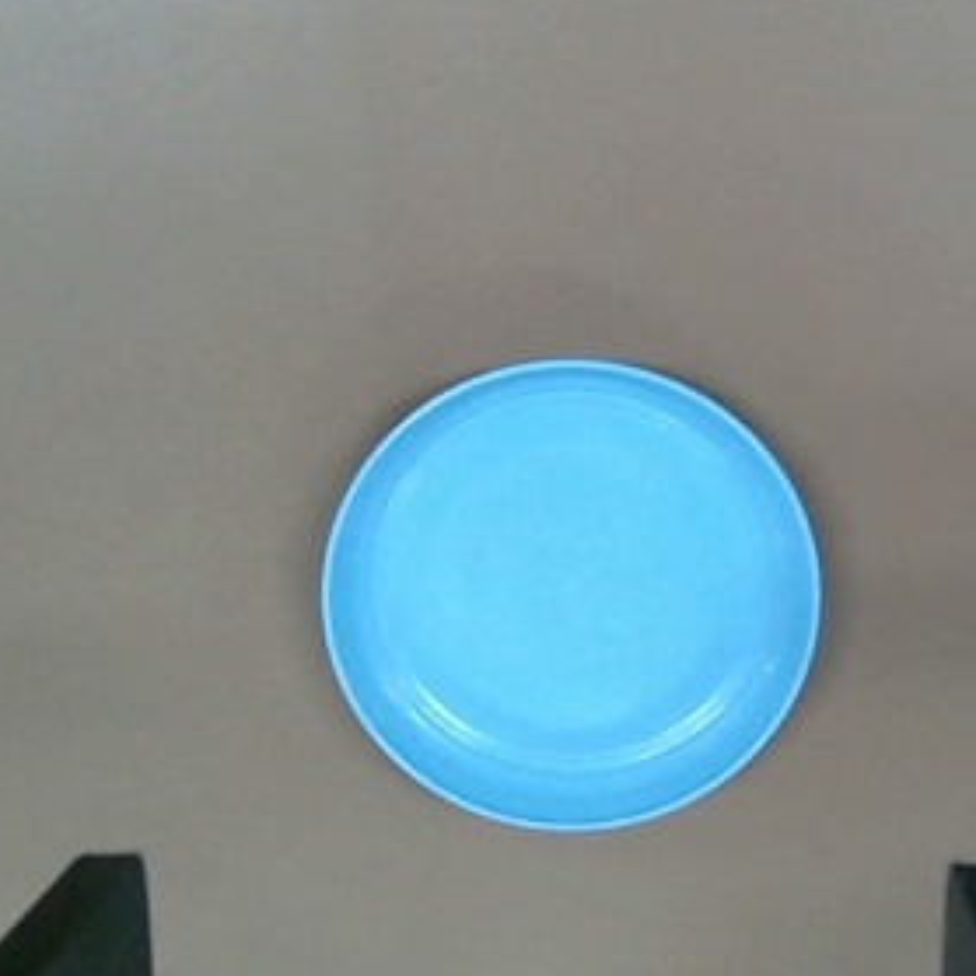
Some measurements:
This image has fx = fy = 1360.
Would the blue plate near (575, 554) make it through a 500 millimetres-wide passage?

Yes.

